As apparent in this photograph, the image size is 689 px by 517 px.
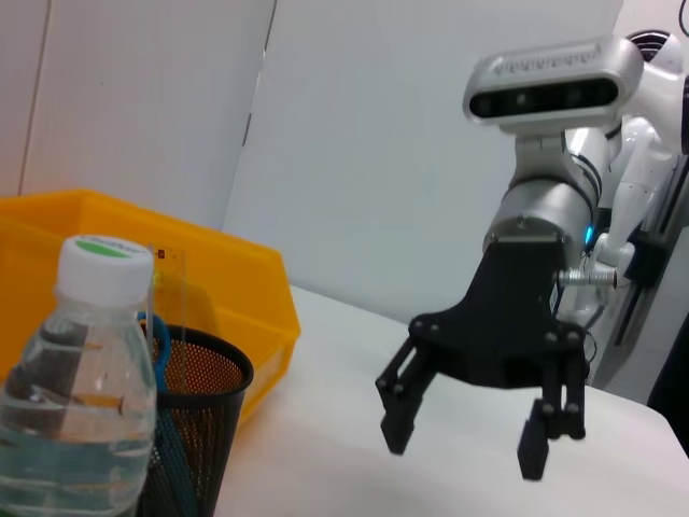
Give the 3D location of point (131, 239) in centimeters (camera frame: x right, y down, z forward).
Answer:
(-17.1, -1.8, 54.8)

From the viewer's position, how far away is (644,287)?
194.0cm

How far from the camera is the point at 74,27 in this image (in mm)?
489

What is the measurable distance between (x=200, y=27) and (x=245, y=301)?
1.006 ft

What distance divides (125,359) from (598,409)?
2.044ft

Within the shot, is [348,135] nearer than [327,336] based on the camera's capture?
No

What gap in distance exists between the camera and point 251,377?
1.116 ft

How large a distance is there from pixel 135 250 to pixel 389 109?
0.62 meters

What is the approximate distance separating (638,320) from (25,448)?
6.675 feet

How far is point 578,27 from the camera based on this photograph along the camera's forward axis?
748mm

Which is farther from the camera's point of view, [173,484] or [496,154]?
[496,154]

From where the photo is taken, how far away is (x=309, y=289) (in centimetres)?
88.8

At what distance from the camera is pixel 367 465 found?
1.599ft

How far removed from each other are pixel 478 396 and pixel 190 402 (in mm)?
429

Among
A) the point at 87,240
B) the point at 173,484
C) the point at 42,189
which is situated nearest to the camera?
the point at 87,240

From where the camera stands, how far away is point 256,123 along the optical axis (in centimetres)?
85.8

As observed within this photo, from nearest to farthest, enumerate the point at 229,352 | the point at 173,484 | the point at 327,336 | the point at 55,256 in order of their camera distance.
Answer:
the point at 173,484, the point at 229,352, the point at 55,256, the point at 327,336

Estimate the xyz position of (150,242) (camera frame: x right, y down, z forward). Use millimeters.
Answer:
(-155, -15, 544)

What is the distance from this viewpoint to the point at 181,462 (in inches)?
12.50

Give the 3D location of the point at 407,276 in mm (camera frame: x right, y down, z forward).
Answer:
(92, 20, 852)

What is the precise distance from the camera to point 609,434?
0.67 meters

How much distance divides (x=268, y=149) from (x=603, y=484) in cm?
55.1

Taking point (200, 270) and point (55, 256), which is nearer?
point (55, 256)
